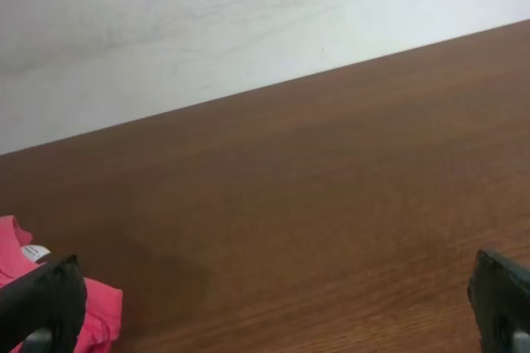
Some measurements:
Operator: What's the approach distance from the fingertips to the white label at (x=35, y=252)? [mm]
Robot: 146
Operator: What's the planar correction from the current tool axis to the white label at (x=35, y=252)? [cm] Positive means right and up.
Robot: [-17.6, -13.0]
